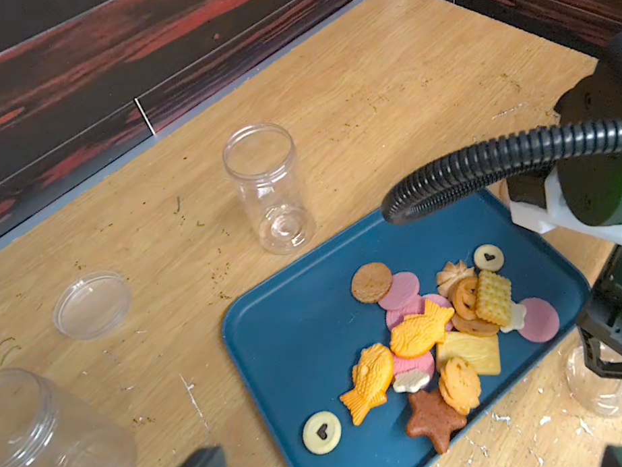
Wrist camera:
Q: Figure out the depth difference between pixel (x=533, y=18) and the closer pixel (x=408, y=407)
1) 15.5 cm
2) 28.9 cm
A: 2)
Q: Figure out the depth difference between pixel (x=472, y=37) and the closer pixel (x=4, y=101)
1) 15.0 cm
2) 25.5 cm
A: 1)
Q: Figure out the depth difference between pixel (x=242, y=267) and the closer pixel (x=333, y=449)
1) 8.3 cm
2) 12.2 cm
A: 2)
